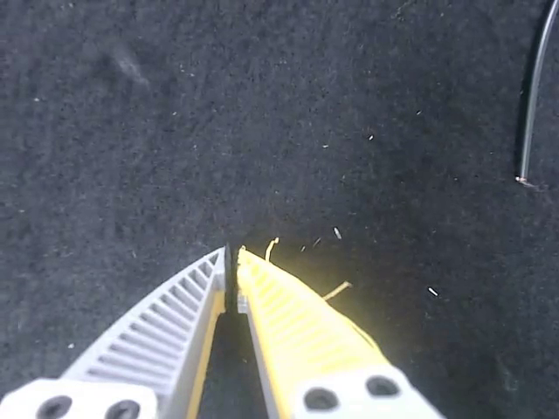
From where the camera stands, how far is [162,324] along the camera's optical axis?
0.093 m

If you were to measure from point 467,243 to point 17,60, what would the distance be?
16.0cm

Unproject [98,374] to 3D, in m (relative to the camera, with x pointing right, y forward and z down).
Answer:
(-0.034, 0.079, 0.034)

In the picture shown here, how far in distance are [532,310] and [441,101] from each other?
0.263 feet

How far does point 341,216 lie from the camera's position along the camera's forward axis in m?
0.135

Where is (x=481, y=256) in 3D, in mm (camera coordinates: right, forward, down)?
(74, 139, 18)

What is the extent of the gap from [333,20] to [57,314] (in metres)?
0.132

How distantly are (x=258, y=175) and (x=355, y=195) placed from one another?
1.33 inches

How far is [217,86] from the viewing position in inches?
5.16

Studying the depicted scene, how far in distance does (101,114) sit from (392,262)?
0.107 metres

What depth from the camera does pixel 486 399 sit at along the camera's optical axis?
13.8 cm

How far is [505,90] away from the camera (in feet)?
0.467

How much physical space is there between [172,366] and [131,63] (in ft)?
0.311

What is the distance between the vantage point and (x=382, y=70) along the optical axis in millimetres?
137

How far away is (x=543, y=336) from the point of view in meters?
0.141

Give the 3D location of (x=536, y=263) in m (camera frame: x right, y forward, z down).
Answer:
(0.095, 0.141, 0.021)

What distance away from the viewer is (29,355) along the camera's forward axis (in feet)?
0.409

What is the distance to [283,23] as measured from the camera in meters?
0.134

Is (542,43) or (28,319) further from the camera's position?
(542,43)
